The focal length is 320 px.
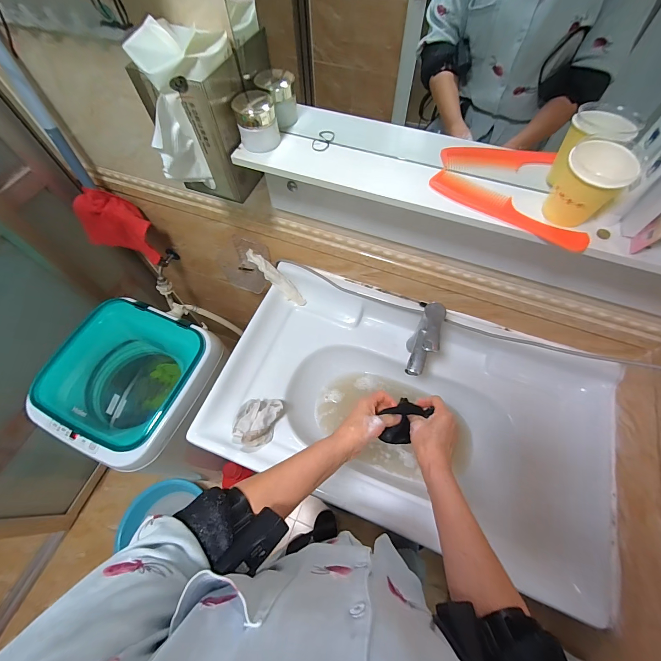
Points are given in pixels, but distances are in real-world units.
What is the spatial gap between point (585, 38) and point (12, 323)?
1629mm

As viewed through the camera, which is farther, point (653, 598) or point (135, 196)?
point (135, 196)

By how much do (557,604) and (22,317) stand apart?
4.805 feet

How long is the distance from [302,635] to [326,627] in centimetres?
2.0

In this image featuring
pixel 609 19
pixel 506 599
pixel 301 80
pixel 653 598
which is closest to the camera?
pixel 506 599

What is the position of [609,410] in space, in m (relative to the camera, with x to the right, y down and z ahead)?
(0.590, 0.169, 0.670)

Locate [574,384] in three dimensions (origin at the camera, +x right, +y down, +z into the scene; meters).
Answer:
(0.540, 0.120, 0.700)

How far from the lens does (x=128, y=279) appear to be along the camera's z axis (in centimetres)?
123.1

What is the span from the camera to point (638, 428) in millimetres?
590

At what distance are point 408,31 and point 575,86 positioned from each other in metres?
1.102

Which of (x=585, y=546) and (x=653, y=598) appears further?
(x=585, y=546)

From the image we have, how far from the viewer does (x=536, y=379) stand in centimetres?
73.1

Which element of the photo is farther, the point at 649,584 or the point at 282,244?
the point at 282,244

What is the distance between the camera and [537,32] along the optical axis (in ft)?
2.281

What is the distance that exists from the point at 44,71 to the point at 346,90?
180.4 centimetres

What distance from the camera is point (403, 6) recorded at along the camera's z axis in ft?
5.065

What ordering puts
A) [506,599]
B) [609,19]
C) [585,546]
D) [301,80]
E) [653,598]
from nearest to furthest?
[506,599]
[653,598]
[585,546]
[609,19]
[301,80]

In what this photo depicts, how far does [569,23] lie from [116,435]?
1.449m

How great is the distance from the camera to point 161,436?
77.0 centimetres

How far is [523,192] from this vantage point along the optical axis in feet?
1.458

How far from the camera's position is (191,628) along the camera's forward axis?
213 mm

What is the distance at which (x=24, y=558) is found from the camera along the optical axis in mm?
1327

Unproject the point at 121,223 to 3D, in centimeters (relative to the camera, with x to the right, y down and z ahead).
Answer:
(-57.2, -29.2, 86.6)
